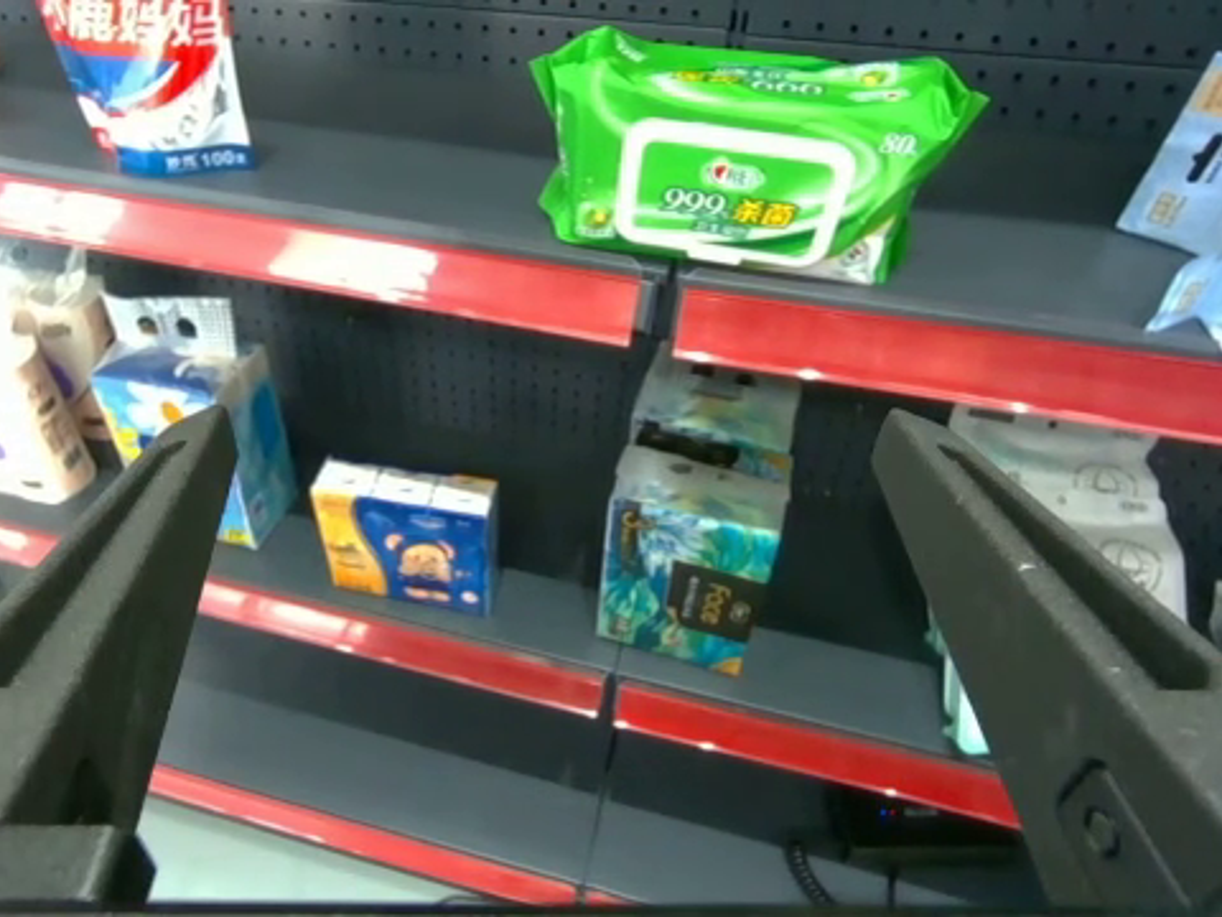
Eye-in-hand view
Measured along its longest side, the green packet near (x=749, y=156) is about 19 centimeters.
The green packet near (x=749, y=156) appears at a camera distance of 42 centimeters.
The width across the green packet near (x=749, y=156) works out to 11 centimeters.
